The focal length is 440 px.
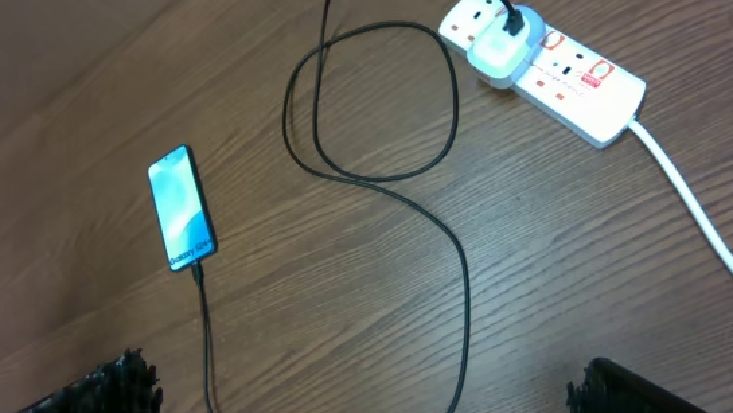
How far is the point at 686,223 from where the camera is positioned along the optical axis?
0.363m

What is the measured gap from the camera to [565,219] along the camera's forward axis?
0.400m

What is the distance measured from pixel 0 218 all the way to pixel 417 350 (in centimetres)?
73.8

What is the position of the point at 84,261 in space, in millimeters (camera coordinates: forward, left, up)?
(636, 412, -81)

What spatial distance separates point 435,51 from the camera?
0.480 m

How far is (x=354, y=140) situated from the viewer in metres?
0.499

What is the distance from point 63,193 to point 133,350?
0.288 metres

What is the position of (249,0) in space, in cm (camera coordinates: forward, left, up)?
(60.0, 15.8, 27.9)

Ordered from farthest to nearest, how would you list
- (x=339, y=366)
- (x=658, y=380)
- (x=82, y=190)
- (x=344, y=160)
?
1. (x=82, y=190)
2. (x=344, y=160)
3. (x=339, y=366)
4. (x=658, y=380)

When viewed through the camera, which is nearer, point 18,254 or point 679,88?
point 679,88

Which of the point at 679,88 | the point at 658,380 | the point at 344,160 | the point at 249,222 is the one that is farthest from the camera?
the point at 249,222

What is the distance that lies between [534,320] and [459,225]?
11.4cm

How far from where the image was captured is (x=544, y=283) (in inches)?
15.65

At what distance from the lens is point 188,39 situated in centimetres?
63.2

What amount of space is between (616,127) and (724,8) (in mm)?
144

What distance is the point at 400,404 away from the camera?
0.427 meters

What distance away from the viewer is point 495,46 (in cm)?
39.8

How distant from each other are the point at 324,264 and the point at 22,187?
58.1 centimetres

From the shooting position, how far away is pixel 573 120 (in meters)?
0.388

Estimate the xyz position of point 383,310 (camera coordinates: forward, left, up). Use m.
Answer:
(0.451, -0.018, -0.108)

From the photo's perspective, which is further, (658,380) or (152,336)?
(152,336)

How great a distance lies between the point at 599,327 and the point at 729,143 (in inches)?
7.47
